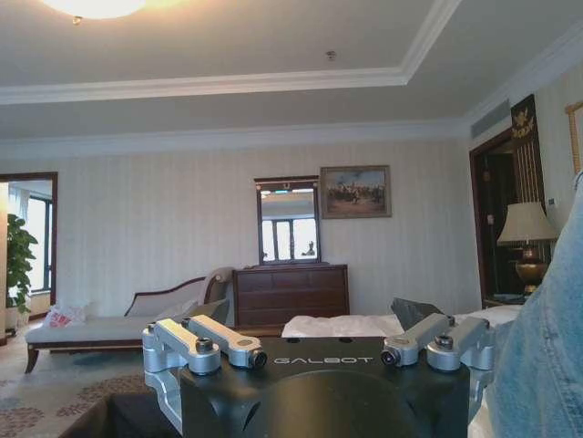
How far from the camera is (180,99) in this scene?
10.958 ft

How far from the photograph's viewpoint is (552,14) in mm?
2386

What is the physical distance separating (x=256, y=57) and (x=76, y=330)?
2946 millimetres

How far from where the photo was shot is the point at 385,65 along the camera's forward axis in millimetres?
3169

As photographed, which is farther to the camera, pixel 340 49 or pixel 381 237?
pixel 381 237

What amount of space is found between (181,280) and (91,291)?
3.392ft

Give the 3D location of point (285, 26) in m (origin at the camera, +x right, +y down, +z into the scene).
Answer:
(-0.044, -1.413, 2.561)

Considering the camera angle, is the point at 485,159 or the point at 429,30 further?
the point at 485,159

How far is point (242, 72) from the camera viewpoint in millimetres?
3165

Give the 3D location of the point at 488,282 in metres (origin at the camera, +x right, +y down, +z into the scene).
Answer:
(2.215, 0.656, 4.009)

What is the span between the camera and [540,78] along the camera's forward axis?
2936mm

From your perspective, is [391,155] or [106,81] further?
[391,155]

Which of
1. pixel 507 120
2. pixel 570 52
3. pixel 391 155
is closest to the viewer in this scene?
pixel 570 52

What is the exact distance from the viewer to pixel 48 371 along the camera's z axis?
327.4 centimetres

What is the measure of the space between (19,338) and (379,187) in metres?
4.920

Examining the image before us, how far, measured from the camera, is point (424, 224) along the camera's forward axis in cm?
419.0

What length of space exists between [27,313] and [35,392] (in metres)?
2.858

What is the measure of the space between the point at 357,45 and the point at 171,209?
265.9 centimetres

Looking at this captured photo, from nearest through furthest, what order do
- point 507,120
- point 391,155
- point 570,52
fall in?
point 570,52
point 507,120
point 391,155

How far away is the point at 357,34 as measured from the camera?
8.858ft

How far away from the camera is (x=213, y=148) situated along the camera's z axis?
13.918ft

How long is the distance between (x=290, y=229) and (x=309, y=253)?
1.147 ft

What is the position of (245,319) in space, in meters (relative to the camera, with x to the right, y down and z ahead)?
(-0.464, 0.958, 3.595)
